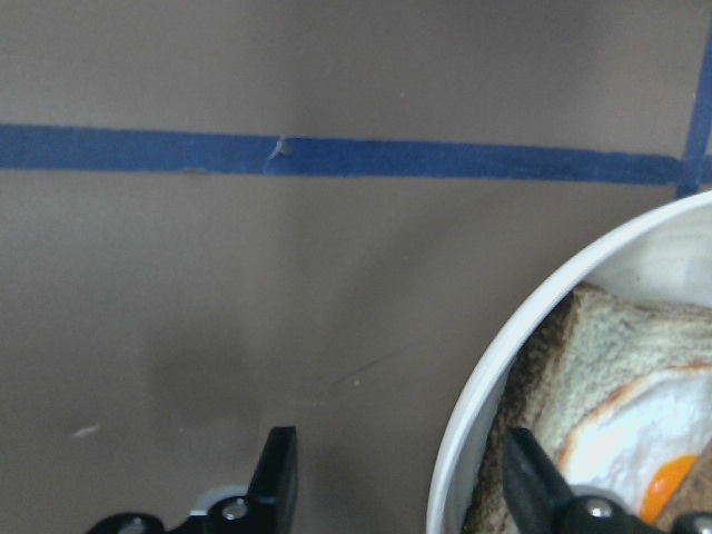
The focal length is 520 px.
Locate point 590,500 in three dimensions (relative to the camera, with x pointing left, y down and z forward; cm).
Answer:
(-5.0, 5.0, 11.1)

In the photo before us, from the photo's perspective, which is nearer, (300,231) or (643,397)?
(300,231)

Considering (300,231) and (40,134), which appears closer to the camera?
(40,134)

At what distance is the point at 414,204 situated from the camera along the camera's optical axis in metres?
0.15

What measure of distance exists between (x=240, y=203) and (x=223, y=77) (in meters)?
0.03

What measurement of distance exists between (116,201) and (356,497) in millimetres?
117

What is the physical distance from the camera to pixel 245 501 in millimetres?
112

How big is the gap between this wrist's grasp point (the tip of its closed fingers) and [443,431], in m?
0.02

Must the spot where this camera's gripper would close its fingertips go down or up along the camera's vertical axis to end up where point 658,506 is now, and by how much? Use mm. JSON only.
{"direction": "down", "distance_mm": 18}

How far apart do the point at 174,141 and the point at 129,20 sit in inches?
1.09

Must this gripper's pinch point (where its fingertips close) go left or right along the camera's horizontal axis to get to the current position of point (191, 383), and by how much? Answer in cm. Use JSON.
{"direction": "left", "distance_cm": 5.8}

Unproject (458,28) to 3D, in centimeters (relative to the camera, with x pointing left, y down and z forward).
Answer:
(-2.7, -6.5, 13.8)

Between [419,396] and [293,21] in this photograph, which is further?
[419,396]

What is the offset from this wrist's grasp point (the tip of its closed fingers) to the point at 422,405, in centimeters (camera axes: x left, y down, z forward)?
(-0.8, -1.3, 0.6)

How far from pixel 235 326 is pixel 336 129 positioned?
6.0 cm

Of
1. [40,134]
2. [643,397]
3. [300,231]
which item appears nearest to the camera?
[40,134]

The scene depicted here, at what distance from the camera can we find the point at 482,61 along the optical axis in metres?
0.14

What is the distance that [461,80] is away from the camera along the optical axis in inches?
5.61

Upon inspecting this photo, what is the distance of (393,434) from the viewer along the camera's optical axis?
0.546 feet

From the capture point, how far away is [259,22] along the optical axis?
12.4 cm

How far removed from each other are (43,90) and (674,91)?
0.587 feet

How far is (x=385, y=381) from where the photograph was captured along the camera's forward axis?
0.526 ft

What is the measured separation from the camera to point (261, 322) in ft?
0.47

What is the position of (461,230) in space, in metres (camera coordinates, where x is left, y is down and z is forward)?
(-0.031, -0.011, 0.154)

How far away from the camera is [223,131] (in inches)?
5.03

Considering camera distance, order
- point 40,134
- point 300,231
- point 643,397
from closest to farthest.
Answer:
point 40,134
point 300,231
point 643,397

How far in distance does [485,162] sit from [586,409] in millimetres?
83
